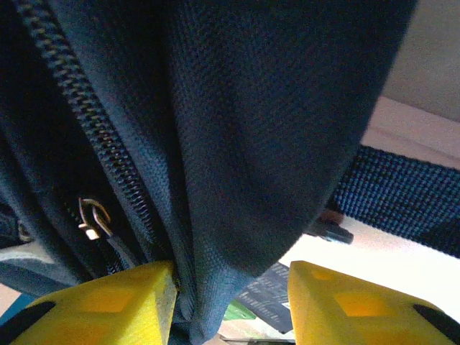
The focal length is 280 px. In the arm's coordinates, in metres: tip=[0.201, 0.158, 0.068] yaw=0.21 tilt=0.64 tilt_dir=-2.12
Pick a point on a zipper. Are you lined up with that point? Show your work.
Zipper: at (42, 25)
Where the gripper would land if lowered vertically: (232, 273)
Error right in the picture: about -0.049 m
Error up in the picture: about 0.069 m
Picture right, in the arm's axes = (cos(yaw), sin(yaw)) = (cos(0.21), sin(0.21)) = (0.978, 0.208)
Picture up, in the arm's axes = (-sin(yaw), cos(yaw)) = (-0.208, 0.978)
Move = error right * picture right + error up * picture up = -0.049 * (0.978, 0.208) + 0.069 * (-0.208, 0.978) = (-0.062, 0.057) m
Target = tip + move = (0.201, 0.158) + (-0.062, 0.057) = (0.139, 0.215) m
Length of the move = sqrt((-0.062)^2 + 0.057^2) = 0.084 m
Lined up (within 0.02 m)? 0.084 >= 0.02, so no
